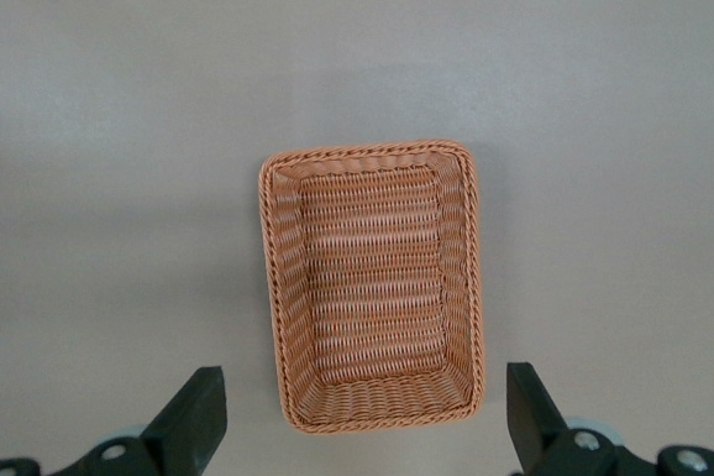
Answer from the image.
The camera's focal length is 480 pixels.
Input: Depth to the basket at column 369, row 283, please. Report lengths in m. Leave out the unit.
Output: 0.609
Input: Quick check: the basket at column 369, row 283 wider than 0.5 m? Reply YES or NO.
Output: NO
